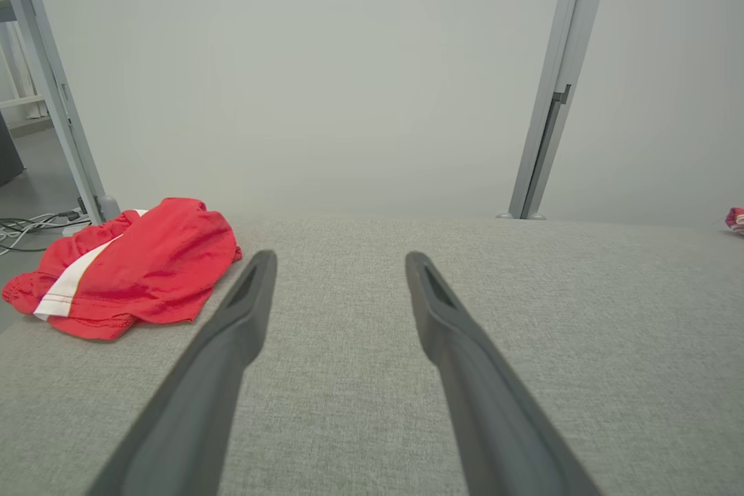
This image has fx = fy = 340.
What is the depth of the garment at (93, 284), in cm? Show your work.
True span ≈ 19.8 cm
Edges: (16, 309), (235, 241)
Span in the image = √((235 − 16)² + (309 − 241)²) = 229 px
Distance from the camera = focal length × true span ÷ span in the image = 340 × 19.8 ÷ 229 = 29.4 cm
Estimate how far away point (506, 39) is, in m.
0.57
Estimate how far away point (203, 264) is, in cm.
30.9
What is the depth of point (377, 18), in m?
0.58
